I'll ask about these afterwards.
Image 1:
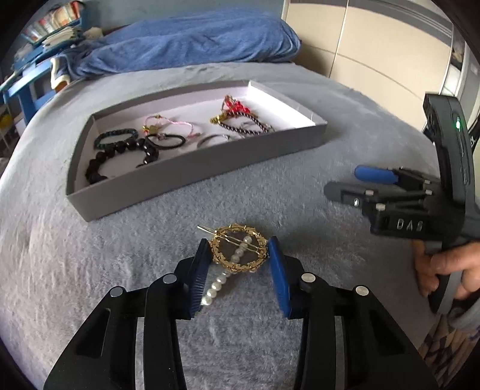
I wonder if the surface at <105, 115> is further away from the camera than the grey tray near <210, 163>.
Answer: yes
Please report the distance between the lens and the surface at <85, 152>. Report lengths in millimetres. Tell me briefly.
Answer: About 155 mm.
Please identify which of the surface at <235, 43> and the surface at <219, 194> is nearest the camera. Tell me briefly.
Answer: The surface at <219, 194>.
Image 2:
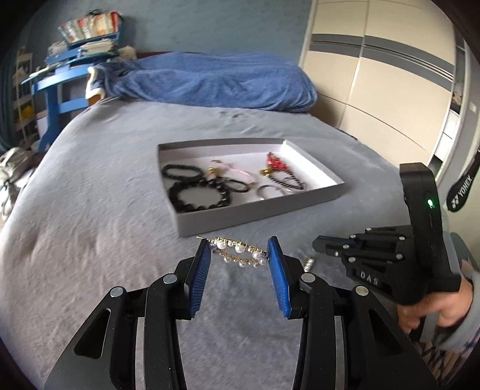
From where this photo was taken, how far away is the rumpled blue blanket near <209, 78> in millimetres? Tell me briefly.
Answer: Estimated at 857 mm.
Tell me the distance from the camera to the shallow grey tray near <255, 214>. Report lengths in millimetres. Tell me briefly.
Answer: 226 mm.
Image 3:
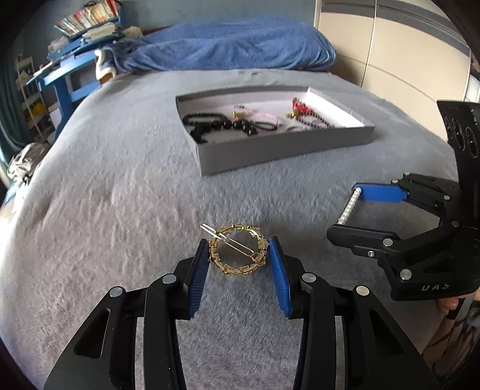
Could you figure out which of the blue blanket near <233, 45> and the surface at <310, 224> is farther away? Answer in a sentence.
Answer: The blue blanket near <233, 45> sits farther back.
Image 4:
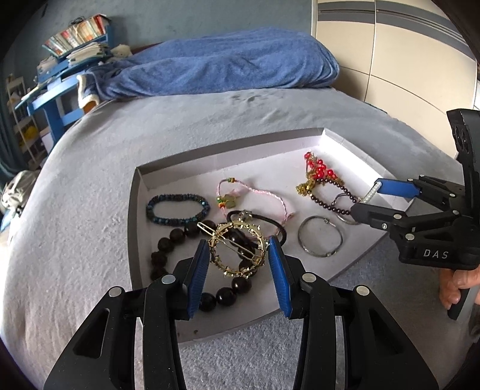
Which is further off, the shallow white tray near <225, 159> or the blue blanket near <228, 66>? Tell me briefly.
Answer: the blue blanket
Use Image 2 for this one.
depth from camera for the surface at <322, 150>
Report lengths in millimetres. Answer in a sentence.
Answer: It's 554 mm away.
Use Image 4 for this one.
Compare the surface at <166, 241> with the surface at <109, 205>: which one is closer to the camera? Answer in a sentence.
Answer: The closer one is the surface at <166, 241>.
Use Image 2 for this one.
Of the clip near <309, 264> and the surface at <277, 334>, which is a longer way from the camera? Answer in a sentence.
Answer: My answer is the clip near <309, 264>.
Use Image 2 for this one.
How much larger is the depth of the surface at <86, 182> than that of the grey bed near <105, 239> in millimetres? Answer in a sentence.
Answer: That's about 61 mm.
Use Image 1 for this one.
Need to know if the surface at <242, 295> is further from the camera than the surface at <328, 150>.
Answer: no
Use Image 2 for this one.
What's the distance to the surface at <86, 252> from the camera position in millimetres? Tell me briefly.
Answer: Maybe 145 mm.
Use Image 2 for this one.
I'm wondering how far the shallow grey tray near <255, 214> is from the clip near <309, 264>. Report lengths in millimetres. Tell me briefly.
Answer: Approximately 89 mm.
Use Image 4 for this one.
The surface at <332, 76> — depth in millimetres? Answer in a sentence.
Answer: The surface at <332, 76> sits about 751 mm away.
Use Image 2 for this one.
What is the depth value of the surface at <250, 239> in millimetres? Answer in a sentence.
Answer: I'd estimate 213 mm.
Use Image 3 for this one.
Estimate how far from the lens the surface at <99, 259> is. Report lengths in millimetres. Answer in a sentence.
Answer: That's 111 mm.
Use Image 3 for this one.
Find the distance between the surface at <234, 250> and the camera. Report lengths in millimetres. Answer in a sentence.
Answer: Its depth is about 127 mm.
